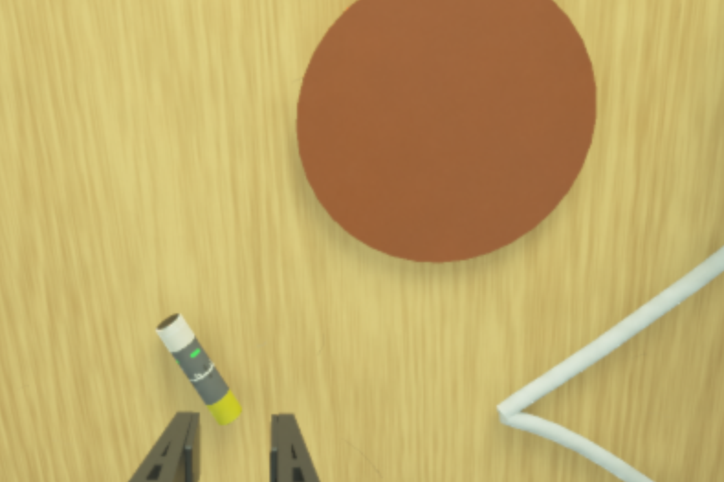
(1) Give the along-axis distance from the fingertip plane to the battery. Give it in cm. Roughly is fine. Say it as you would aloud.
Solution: seven centimetres
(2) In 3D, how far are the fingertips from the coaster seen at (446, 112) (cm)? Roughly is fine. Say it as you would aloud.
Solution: twelve centimetres
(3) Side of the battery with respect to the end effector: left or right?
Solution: left
